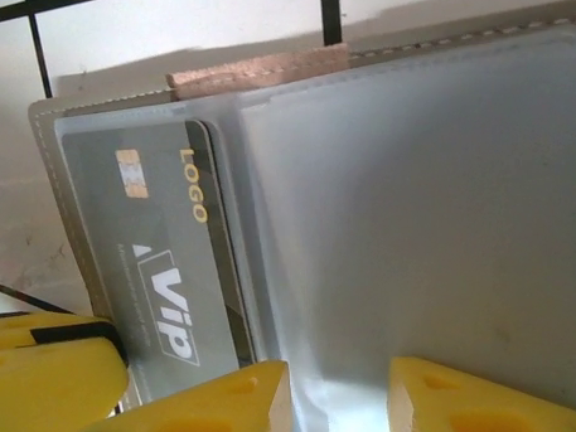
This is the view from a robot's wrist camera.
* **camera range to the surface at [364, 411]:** 4 inches.
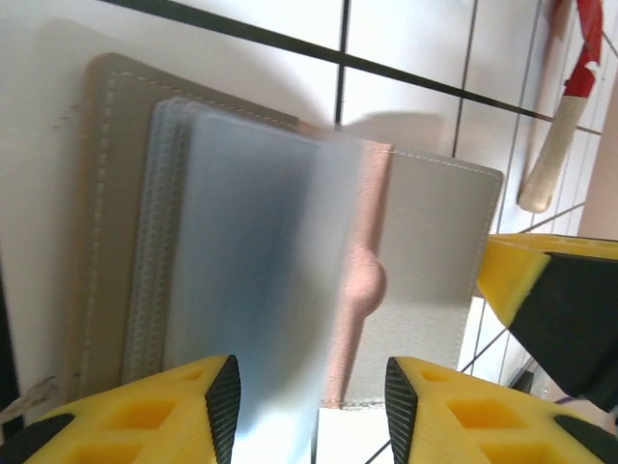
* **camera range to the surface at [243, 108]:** 4 inches.
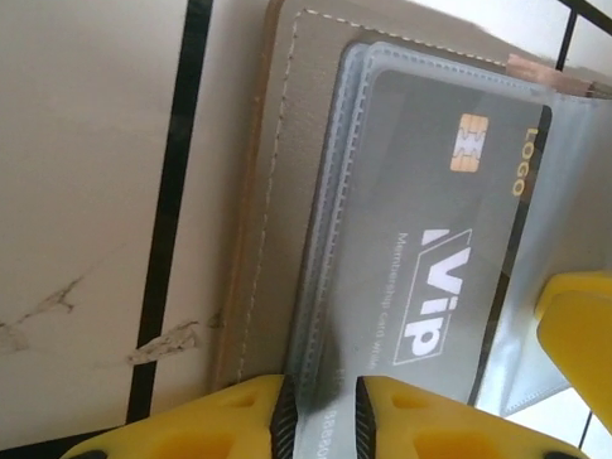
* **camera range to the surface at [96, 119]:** 3 inches.
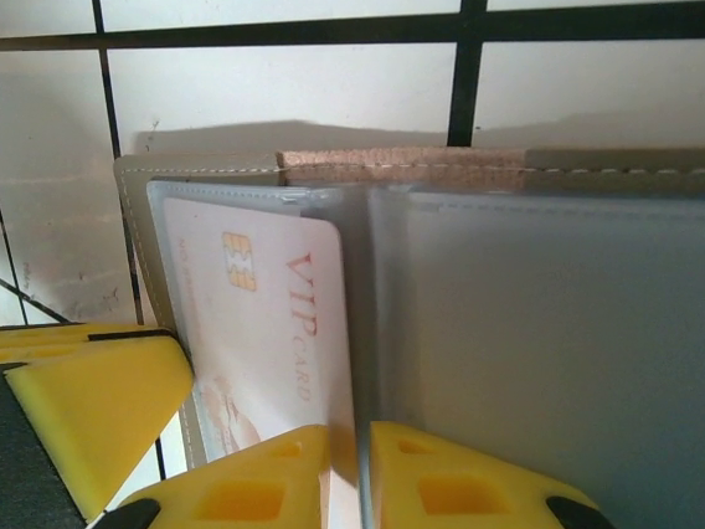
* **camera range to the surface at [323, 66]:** 3 inches.
